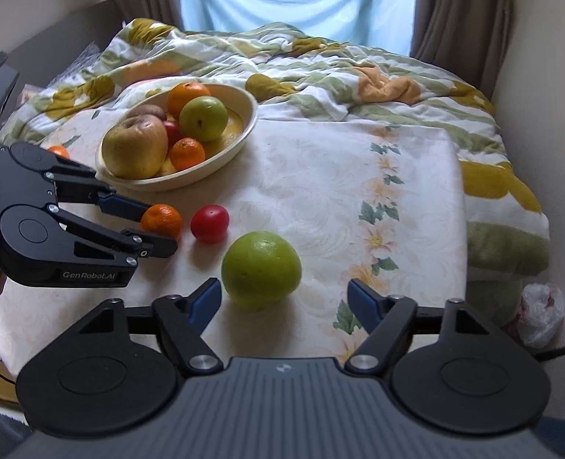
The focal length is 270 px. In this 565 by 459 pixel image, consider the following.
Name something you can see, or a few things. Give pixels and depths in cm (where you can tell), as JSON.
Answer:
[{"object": "large green apple", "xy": [261, 275], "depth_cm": 15.9}, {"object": "white plastic bag", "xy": [540, 314]}, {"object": "small red fruit", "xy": [210, 223], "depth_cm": 20.9}, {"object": "rumpled quilt", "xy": [315, 62], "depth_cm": 82.8}, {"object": "pale blue sheet", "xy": [297, 11], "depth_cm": 109.1}]

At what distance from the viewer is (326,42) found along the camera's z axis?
96.4cm

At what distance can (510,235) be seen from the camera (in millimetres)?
325

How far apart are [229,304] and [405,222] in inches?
6.40

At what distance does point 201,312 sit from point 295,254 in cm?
8.1

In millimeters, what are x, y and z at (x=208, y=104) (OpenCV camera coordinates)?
(-77, -128, 255)

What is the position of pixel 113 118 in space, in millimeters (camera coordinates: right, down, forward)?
(-279, -179, 361)

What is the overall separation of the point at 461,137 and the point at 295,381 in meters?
0.75

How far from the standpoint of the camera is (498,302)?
1.316 ft

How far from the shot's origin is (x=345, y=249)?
8.49 inches

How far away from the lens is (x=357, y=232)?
0.22m

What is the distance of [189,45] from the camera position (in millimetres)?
770

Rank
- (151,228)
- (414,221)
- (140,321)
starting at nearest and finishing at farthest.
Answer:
(140,321)
(151,228)
(414,221)

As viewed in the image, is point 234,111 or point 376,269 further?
point 234,111

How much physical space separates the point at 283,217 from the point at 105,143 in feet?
0.62

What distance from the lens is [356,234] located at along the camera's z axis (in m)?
0.22

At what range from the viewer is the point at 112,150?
214 millimetres

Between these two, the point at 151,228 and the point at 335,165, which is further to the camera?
the point at 335,165
